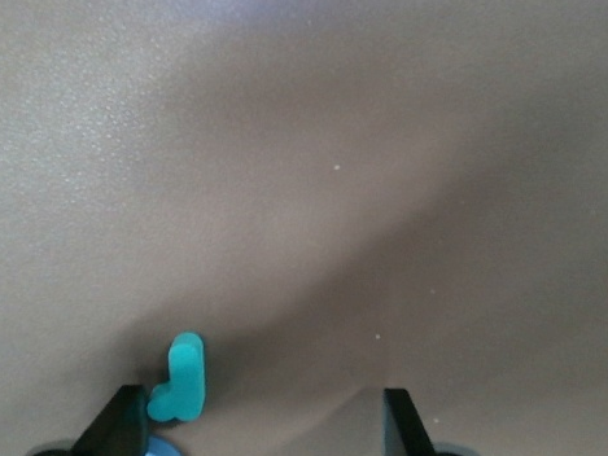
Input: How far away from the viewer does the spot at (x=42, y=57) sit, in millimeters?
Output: 131 millimeters.
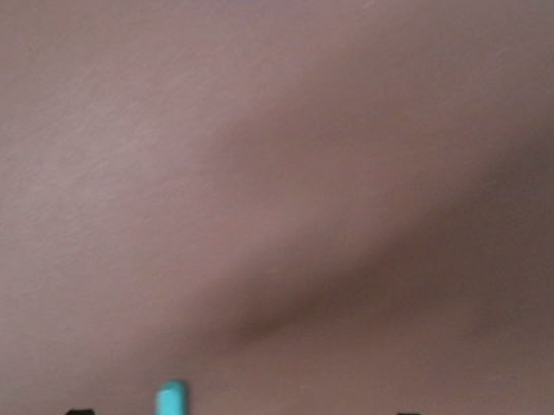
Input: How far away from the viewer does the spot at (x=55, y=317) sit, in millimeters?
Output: 219 millimeters.
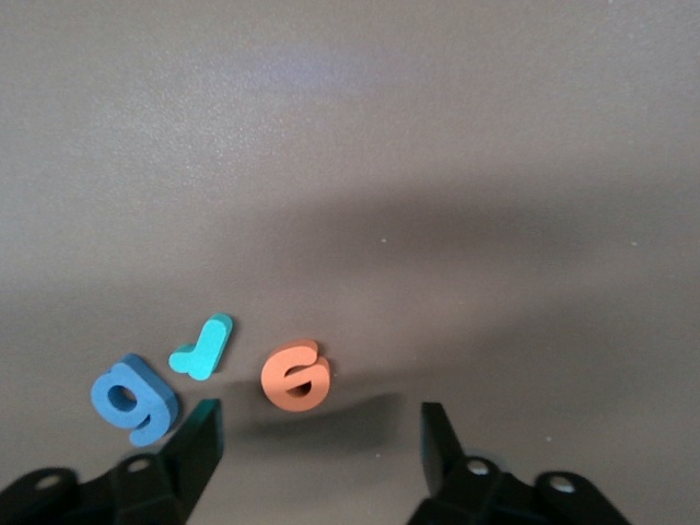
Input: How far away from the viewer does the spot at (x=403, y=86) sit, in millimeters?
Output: 145 millimeters.
